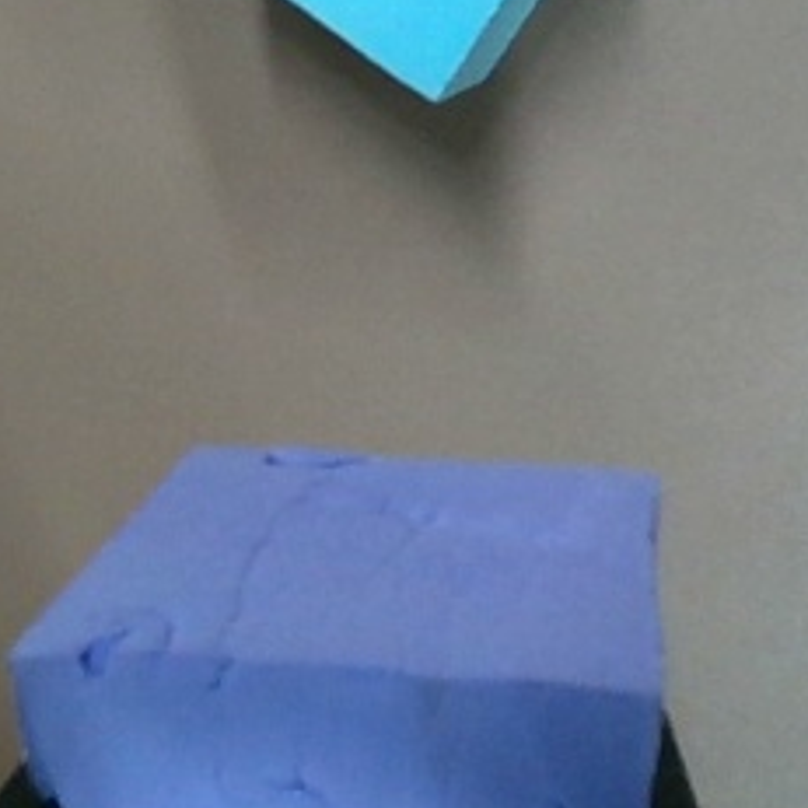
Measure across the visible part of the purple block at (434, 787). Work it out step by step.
Actual span ≈ 5.9 cm
Opposite edges: (40, 787), (648, 787)
Span in pixels = 648 - 40 = 608 px
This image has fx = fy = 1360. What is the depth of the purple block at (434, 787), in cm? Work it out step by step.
Distance from the camera = focal length * actual span / span in pixels = 1360 * 5.9 / 608 = 13.2 cm
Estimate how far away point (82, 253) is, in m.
0.33
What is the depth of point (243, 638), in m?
0.12
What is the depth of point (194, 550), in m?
0.14
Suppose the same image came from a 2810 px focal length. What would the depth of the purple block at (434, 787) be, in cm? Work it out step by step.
Distance from the camera = focal length * actual span / span in pixels = 2810 * 5.9 / 608 = 27.3 cm
